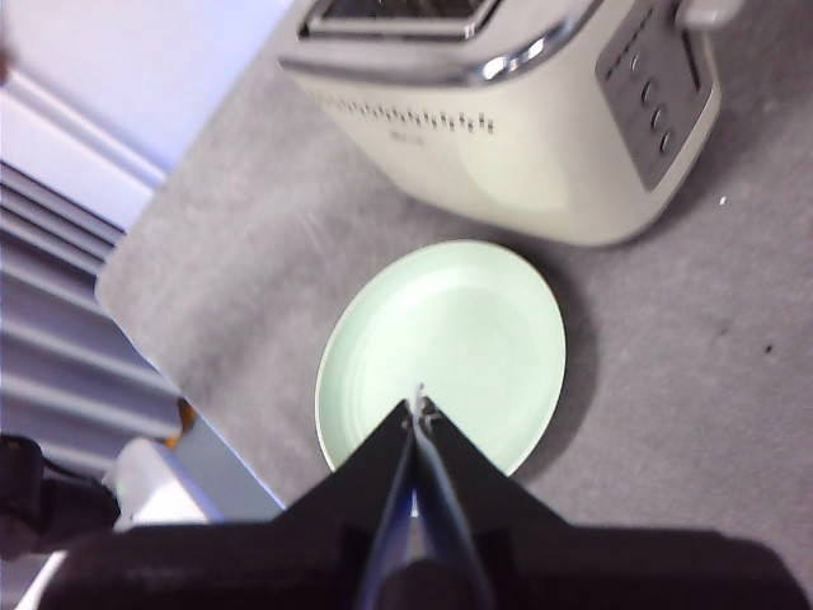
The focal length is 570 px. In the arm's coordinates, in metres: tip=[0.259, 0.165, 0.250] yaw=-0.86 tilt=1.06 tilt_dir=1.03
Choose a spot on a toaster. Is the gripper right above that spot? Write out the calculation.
Toaster: at (508, 115)
Spot straight below the gripper: (643, 592)
Gap right in the picture ≈ 0.007 m (measured in the arm's xy plane; from this camera angle, the point appears left of the landing spot)
Gap up in the picture ≈ 0.194 m
Picture right, in the arm's axes = (cos(yaw), sin(yaw)) = (cos(-0.86), sin(-0.86)) = (0.652, -0.758)
Picture up, in the arm's axes = (-sin(yaw), cos(yaw)) = (0.758, 0.652)
Move = gap right * picture right + gap up * picture up = 0.007 * (0.652, -0.758) + 0.194 * (0.758, 0.652) = (0.152, 0.121) m
Goal = tip + move = (0.259, 0.165) + (0.152, 0.121) = (0.411, 0.286) m
Distance to move = sqrt(0.152^2 + 0.121^2) = 0.194 m
Lined up (within 0.02 m)? 0.194 >= 0.02, so no
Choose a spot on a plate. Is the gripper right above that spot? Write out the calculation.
Plate: at (483, 318)
Spot straight below the gripper: (643, 592)
Gap right in the picture ≈ -0.072 m
Gap up in the picture ≈ 0.185 m
Picture right, in the arm's axes = (cos(yaw), sin(yaw)) = (cos(-0.86), sin(-0.86)) = (0.652, -0.758)
Picture up, in the arm's axes = (-sin(yaw), cos(yaw)) = (0.758, 0.652)
Move = gap right * picture right + gap up * picture up = -0.072 * (0.652, -0.758) + 0.185 * (0.758, 0.652) = (0.093, 0.175) m
Goal = tip + move = (0.259, 0.165) + (0.093, 0.175) = (0.352, 0.340) m
Distance to move = sqrt(0.093^2 + 0.175^2) = 0.198 m
Lined up (within 0.02 m)? 0.198 >= 0.02, so no
